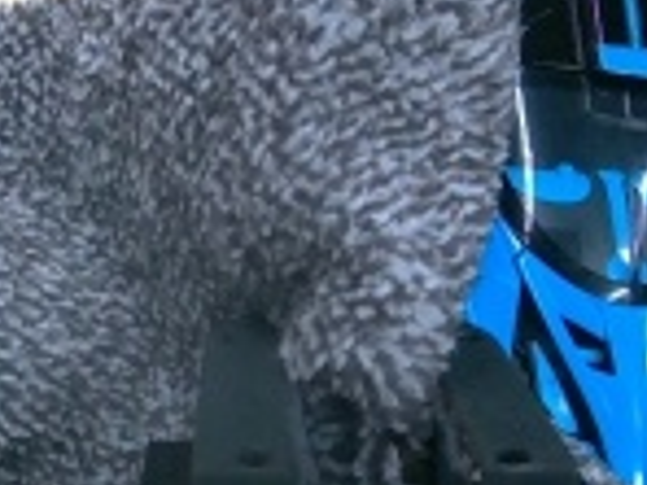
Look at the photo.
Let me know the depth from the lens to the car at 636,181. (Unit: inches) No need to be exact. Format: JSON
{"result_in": 6}
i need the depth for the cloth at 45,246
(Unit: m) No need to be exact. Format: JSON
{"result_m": 0.10}
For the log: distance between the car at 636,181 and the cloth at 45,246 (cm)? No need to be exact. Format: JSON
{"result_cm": 9}
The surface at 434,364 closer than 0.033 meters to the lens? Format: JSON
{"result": false}
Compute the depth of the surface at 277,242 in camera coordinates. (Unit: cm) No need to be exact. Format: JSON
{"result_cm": 9}
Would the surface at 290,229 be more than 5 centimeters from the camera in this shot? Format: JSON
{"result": true}
